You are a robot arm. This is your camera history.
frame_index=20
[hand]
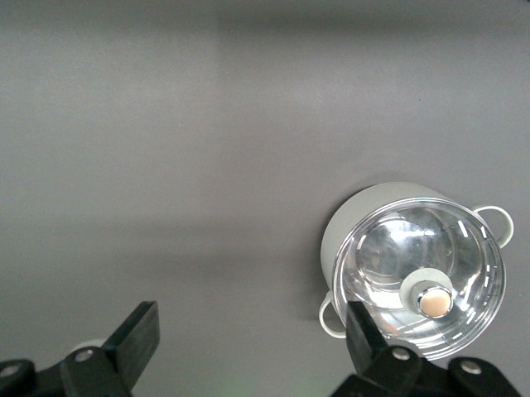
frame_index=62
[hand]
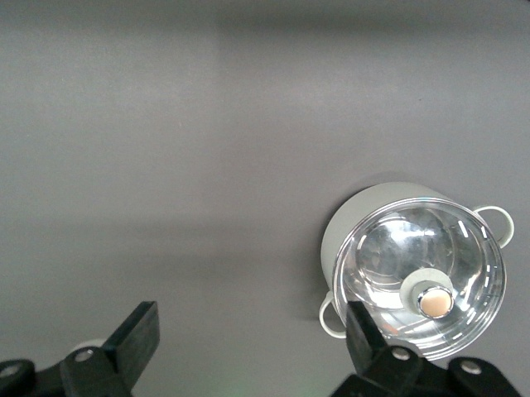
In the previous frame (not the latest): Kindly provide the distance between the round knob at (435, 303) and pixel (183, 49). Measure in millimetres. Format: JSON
{"answer_mm": 524}
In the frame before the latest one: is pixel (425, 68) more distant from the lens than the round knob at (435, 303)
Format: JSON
{"answer": true}
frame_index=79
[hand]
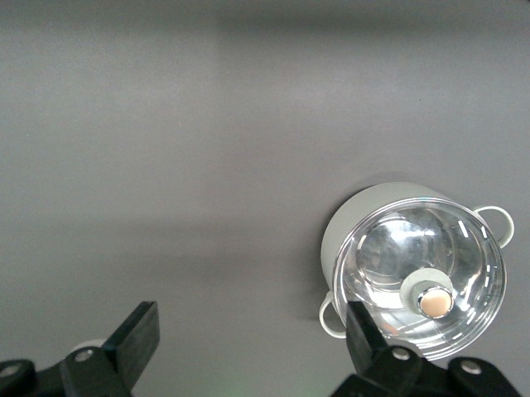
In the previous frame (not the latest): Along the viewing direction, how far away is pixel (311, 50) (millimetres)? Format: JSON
{"answer_mm": 517}
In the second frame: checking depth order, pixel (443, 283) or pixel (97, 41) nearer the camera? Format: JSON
{"answer": "pixel (443, 283)"}
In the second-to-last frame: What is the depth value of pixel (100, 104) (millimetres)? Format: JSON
{"answer_mm": 542}
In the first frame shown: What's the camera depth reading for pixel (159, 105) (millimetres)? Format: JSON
{"answer_mm": 540}
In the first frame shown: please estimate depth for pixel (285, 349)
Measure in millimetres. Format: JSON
{"answer_mm": 626}
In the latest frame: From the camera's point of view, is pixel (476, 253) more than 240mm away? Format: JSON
{"answer": true}
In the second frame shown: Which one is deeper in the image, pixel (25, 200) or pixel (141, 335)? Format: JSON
{"answer": "pixel (25, 200)"}
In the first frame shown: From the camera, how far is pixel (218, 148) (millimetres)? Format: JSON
{"answer_mm": 552}
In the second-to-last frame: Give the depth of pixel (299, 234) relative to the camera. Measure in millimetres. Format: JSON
{"answer_mm": 578}
